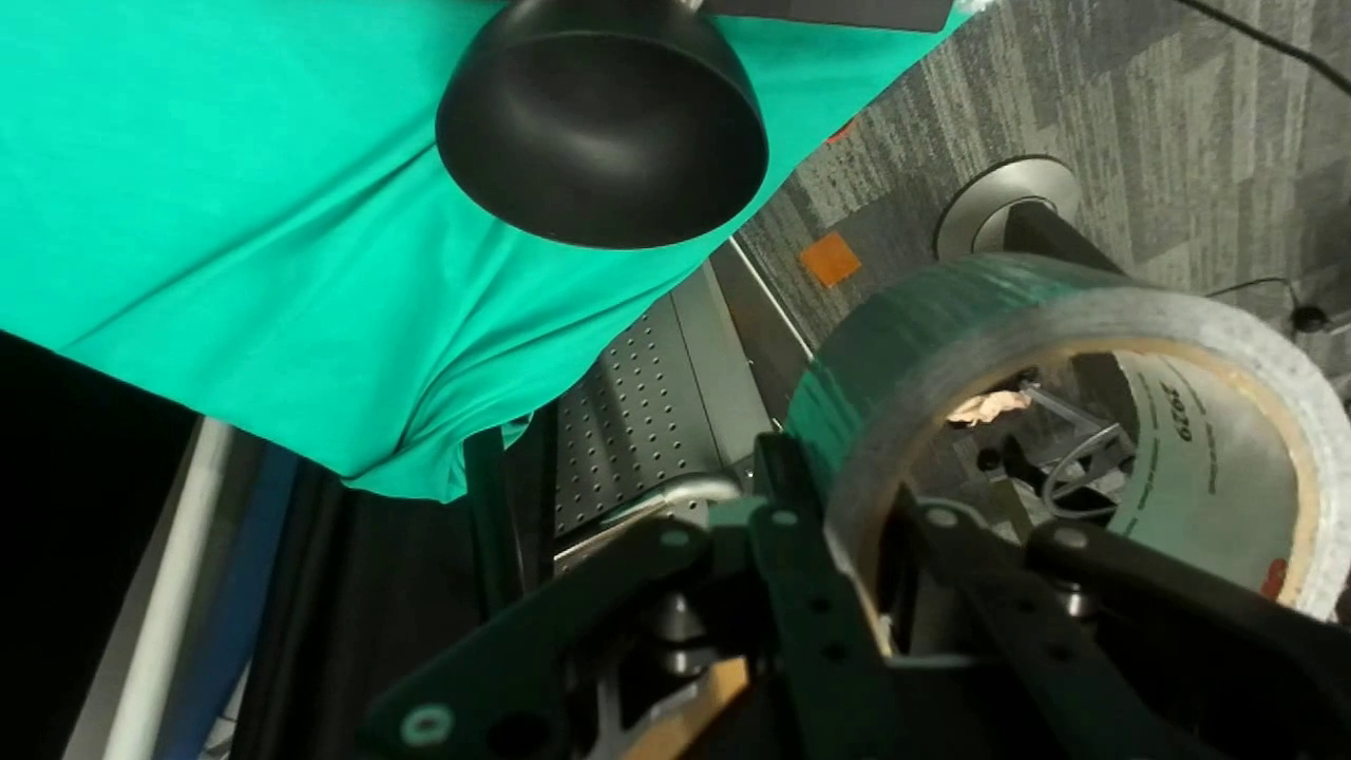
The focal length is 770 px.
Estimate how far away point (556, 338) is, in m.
0.53
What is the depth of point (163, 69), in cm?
38.7
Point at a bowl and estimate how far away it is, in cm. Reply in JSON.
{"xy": [606, 138], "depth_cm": 43.9}
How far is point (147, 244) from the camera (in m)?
0.45
